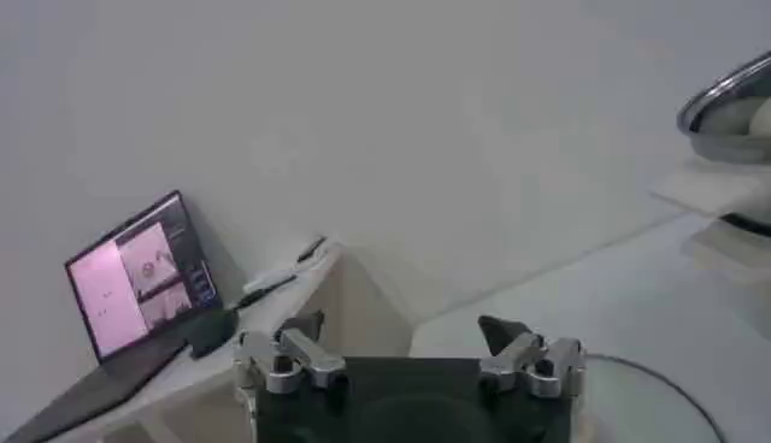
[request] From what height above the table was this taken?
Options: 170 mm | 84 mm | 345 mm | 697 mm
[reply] 345 mm
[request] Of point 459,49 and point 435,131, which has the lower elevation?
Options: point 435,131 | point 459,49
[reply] point 435,131
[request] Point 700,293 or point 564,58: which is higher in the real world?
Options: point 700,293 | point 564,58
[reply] point 564,58
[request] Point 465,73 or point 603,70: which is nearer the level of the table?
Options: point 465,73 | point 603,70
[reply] point 603,70
